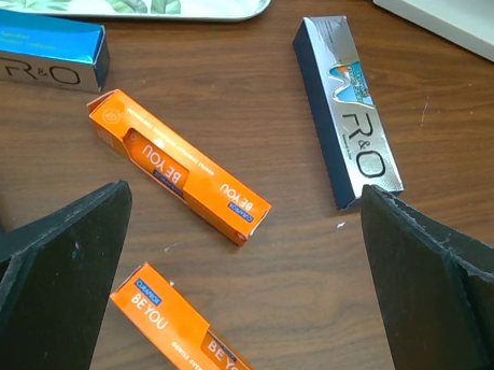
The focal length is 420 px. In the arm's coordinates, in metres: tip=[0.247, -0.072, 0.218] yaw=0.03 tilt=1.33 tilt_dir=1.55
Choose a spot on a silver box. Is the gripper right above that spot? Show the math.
Silver box: pixel (360, 159)
Where the gripper would land: (205, 276)
Offset right in the image: about 0.123 m
Offset up in the image: about 0.092 m
Image right, in the arm's axes = (cos(yaw), sin(yaw)) = (cos(0.03), sin(0.03)) = (1.000, 0.030)
Image up, in the arm's axes = (-sin(yaw), cos(yaw)) = (-0.030, 1.000)
Move = offset right * image right + offset up * image up = 0.123 * (1.000, 0.030) + 0.092 * (-0.030, 1.000) = (0.120, 0.096) m
Goal = tip + move = (0.247, -0.072) + (0.120, 0.096) = (0.367, 0.024) m
Distance to move = sqrt(0.120^2 + 0.096^2) = 0.154 m
Lined up (within 0.02 m)? 0.154 >= 0.02, so no
